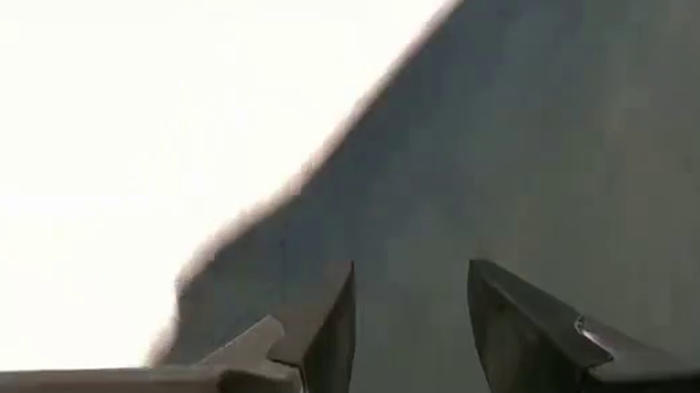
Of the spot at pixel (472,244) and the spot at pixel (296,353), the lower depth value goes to the spot at pixel (296,353).
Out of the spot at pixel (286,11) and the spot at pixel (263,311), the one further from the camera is the spot at pixel (286,11).
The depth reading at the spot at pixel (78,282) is 212 millimetres.
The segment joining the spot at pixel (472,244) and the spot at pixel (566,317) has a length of 132 millimetres.
